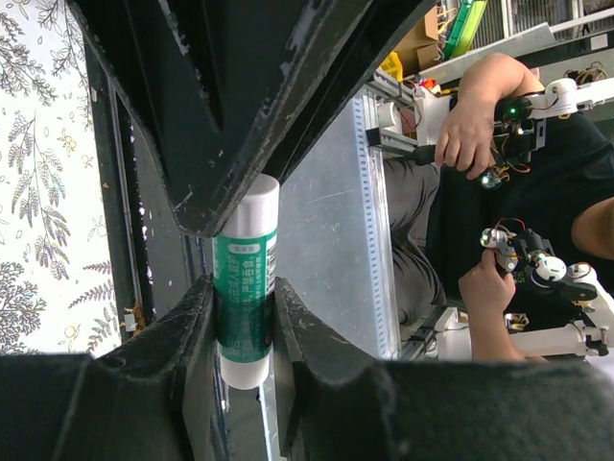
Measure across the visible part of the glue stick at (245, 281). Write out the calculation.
Real size ≈ 1.8 cm
Opposite edges: (214, 279), (273, 283)
Size in the image = √((273 - 214)² + (283 - 279)²) = 59 px
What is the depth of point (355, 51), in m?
0.096
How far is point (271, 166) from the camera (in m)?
0.119
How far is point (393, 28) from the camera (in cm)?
9.0
